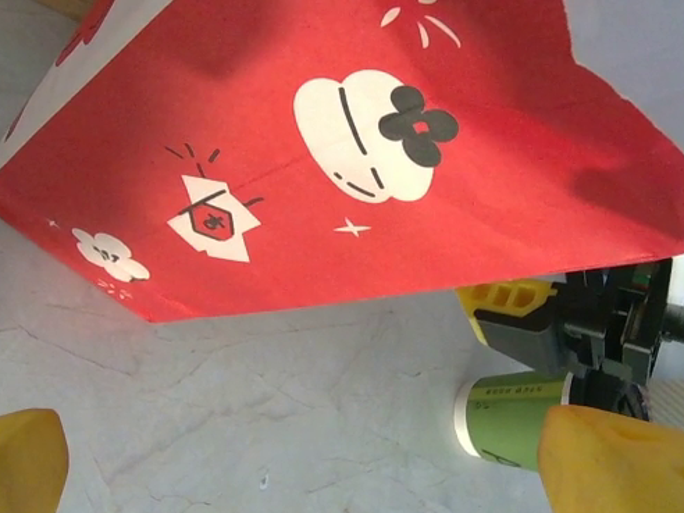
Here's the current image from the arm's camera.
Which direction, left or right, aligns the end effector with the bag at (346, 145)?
Right
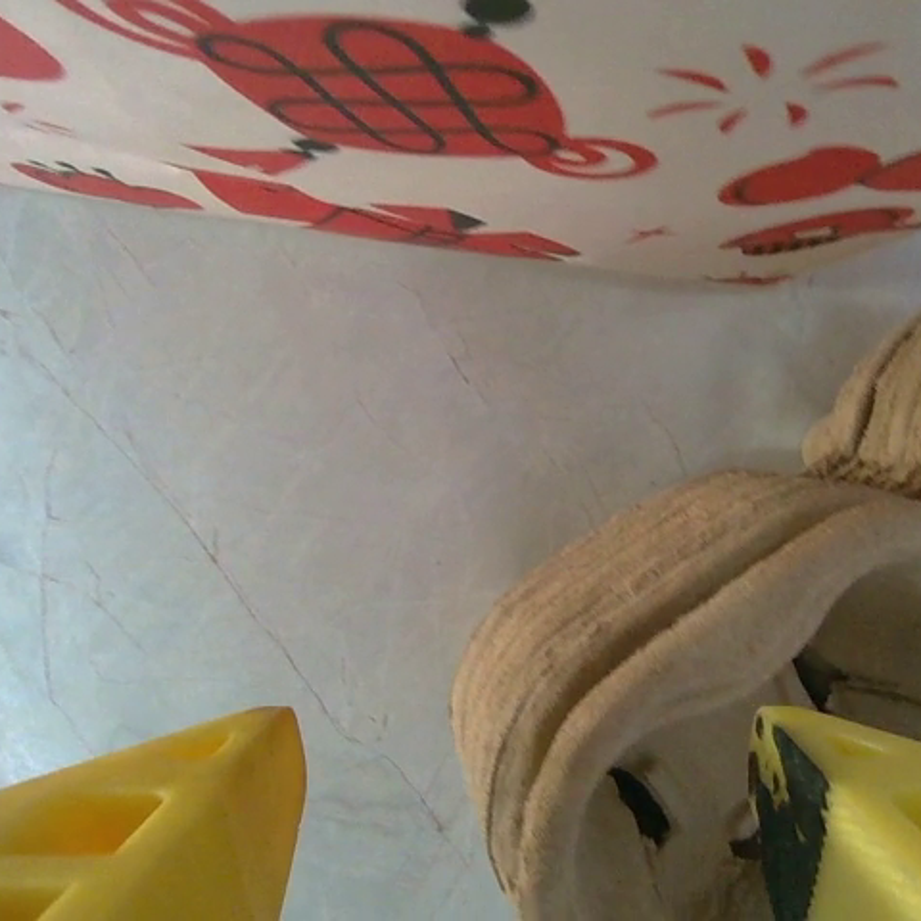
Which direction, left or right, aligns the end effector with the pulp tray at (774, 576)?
Right
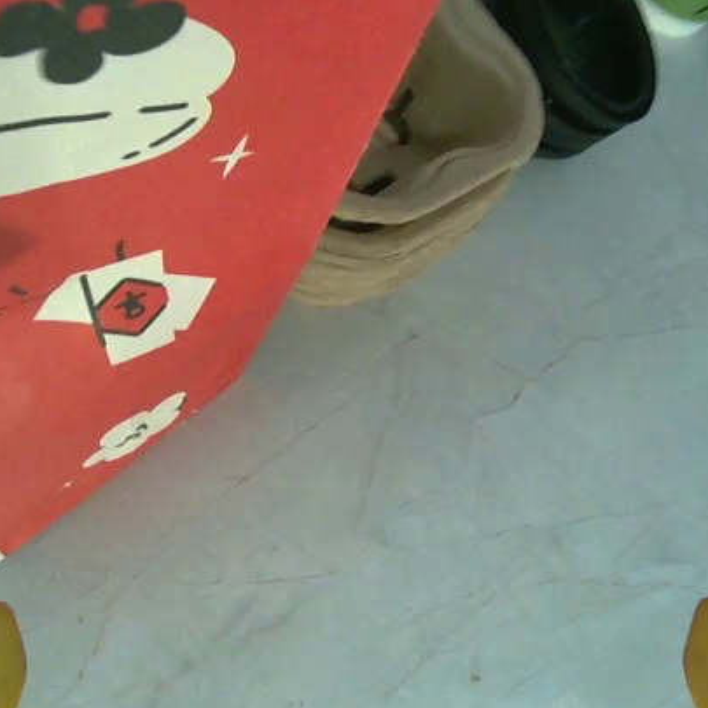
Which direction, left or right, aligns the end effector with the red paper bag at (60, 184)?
Left
